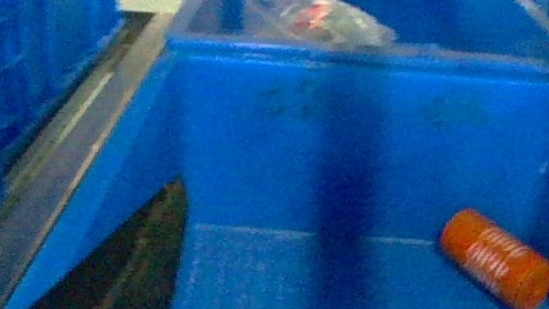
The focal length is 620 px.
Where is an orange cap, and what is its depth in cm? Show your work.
Location: (497, 262)
Opposite edges: (449, 219), (545, 297)
Size in pixels = √((545 − 449)² + (297 − 219)²) = 124 px
Physical size ≈ 8.9 cm
Distance = focal length × physical size / size in pixels = 620 × 8.9 / 124 = 44.5 cm
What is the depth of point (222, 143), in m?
0.49
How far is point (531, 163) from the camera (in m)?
0.49
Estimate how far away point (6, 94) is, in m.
0.57
